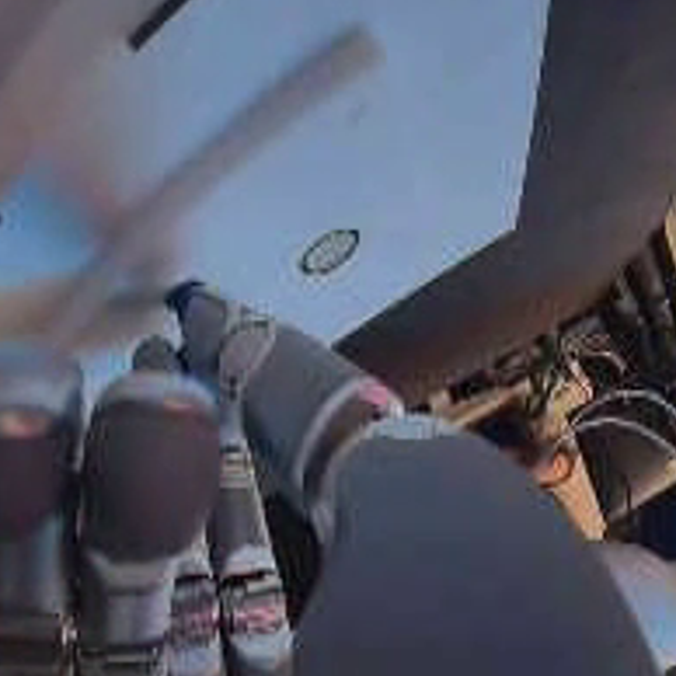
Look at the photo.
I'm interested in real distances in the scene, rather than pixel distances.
So how far is the spot at pixel column 378, row 357 from the spot at pixel column 203, row 151? Answer in a sentence.
Answer: The 3D distance between the spot at pixel column 378, row 357 and the spot at pixel column 203, row 151 comes to 0.242 meters.
So how far is the spot at pixel column 266, row 162 from the spot at pixel column 398, row 130? Answer in a sentence.
Answer: The 3D distance between the spot at pixel column 266, row 162 and the spot at pixel column 398, row 130 comes to 0.042 meters.
So how far is the spot at pixel column 242, row 224 from the spot at pixel column 308, row 95? Answer in a sentence.
Answer: The 3D distance between the spot at pixel column 242, row 224 and the spot at pixel column 308, row 95 comes to 0.036 meters.
What's the distance from my viewpoint to the spot at pixel column 266, row 162? Answer in a sentence.
Answer: Measured from the camera, the spot at pixel column 266, row 162 is 0.117 meters away.
Depth reading at the spot at pixel column 503, row 95? Answer in a sentence.
Answer: The spot at pixel column 503, row 95 appears at a camera distance of 0.145 meters.
Tell me whether the spot at pixel column 242, row 224 is closer to the camera than the spot at pixel column 308, row 95. Yes or no?
Answer: No
Camera-to-spot at pixel column 203, row 151 range? Answer in a sentence.
Answer: Looking through the camera, the spot at pixel column 203, row 151 is about 0.103 meters away.
In this picture, how far from the camera is the spot at pixel column 378, row 357? Answer in a sentence.
Answer: The spot at pixel column 378, row 357 is at a depth of 0.334 meters.
